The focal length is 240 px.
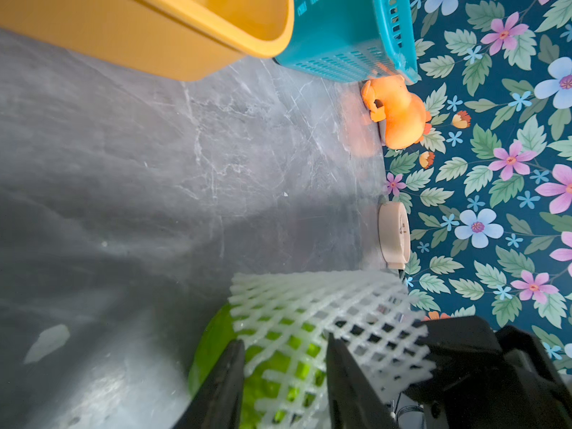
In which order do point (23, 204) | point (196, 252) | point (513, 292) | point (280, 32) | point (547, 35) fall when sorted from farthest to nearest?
1. point (513, 292)
2. point (547, 35)
3. point (196, 252)
4. point (280, 32)
5. point (23, 204)

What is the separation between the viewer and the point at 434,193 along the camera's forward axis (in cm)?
61.2

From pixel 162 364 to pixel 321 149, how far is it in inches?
10.25

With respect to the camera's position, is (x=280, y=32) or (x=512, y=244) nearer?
(x=280, y=32)

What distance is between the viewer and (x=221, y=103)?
0.573ft

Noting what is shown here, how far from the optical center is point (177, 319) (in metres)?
0.132

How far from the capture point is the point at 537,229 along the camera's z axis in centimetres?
51.2

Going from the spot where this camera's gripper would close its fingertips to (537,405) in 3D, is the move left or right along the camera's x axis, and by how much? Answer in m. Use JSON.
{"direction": "right", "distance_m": 0.096}

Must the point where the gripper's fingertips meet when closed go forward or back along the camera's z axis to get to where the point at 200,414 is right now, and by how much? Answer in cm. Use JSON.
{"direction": "back", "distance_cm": 3.5}

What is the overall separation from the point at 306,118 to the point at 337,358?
0.251 metres

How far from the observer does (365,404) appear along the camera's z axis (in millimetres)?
64

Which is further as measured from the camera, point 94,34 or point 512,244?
point 512,244

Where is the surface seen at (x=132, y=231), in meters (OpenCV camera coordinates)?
(-0.075, 0.008, 0.119)

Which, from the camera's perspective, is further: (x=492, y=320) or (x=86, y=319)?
(x=492, y=320)

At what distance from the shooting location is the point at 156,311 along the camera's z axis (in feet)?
0.406

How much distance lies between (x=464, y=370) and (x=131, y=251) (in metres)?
0.179

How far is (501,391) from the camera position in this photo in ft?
0.338

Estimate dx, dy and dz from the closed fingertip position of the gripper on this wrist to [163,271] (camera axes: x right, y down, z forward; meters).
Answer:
(-0.067, -0.022, 0.034)

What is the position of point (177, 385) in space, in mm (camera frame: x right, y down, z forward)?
(-58, 85, 128)

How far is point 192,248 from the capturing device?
0.144 metres

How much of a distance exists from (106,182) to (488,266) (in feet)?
2.444

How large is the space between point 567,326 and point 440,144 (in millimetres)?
457

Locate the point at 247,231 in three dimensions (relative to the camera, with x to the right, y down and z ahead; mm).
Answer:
(-29, 12, 183)

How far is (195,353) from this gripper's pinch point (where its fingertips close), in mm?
71

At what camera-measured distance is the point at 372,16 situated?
15.8 cm

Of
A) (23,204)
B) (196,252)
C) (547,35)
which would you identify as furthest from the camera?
(547,35)

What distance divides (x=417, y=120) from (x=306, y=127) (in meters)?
0.387
